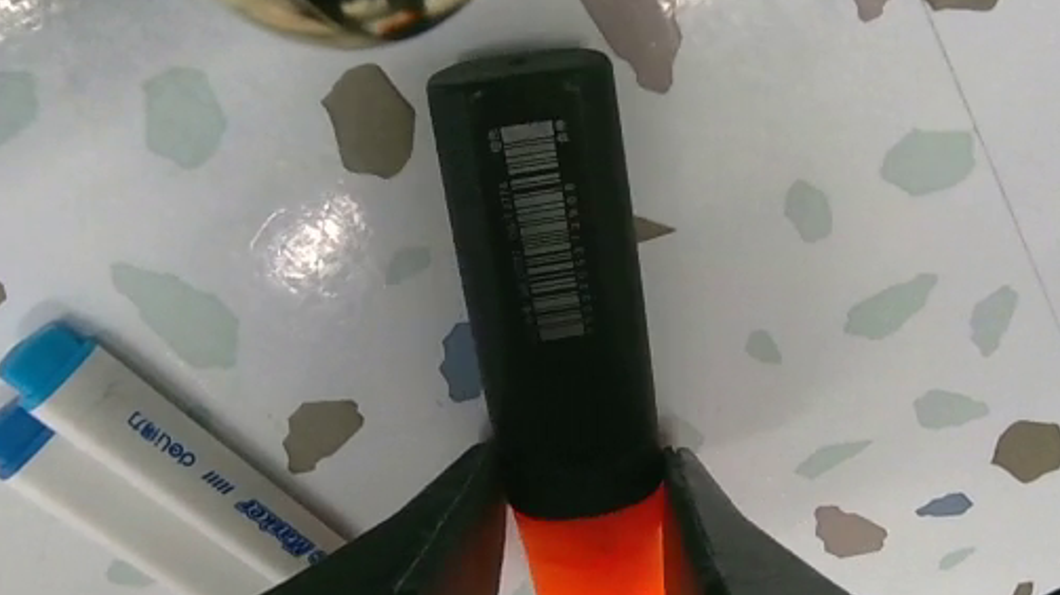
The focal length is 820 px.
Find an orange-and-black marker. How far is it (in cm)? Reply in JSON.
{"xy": [525, 123], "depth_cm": 10.6}
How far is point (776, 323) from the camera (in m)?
0.142
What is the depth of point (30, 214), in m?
0.115
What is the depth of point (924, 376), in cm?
15.2
